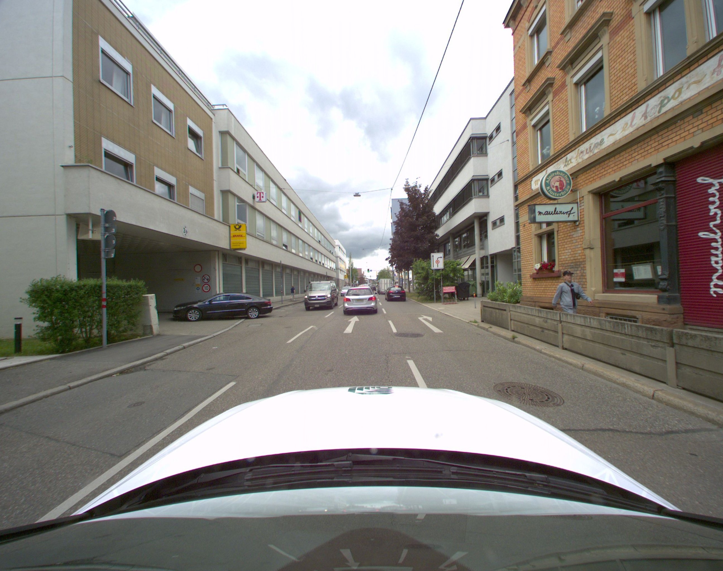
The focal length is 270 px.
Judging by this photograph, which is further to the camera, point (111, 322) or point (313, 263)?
point (313, 263)

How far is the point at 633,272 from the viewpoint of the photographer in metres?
6.27

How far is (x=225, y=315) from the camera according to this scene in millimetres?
13806

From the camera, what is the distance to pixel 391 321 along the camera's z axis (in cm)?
1079

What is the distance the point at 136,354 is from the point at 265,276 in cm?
2008

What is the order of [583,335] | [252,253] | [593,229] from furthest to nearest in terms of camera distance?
[252,253]
[593,229]
[583,335]

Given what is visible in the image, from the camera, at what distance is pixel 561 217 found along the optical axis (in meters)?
7.48

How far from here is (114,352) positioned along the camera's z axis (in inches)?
269

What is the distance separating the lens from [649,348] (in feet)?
13.0

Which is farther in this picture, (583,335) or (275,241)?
(275,241)

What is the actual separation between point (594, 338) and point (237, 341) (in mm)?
8765

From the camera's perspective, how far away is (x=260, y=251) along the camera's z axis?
22.8 metres

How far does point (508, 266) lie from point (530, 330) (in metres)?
17.7

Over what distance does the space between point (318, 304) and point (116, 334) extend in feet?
34.6

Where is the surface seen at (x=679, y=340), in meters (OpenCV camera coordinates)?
(4.12, 0.74, 3.56)

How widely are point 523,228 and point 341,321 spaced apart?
312 inches

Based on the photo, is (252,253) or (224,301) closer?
(224,301)

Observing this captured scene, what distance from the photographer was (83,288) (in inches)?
273

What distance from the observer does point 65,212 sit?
909cm

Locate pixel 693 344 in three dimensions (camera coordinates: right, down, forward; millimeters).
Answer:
(4139, 758, 3424)

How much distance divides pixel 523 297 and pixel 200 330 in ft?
40.7

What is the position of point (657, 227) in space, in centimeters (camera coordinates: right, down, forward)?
(580, -112, 540)

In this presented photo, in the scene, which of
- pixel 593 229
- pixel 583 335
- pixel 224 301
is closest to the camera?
pixel 583 335
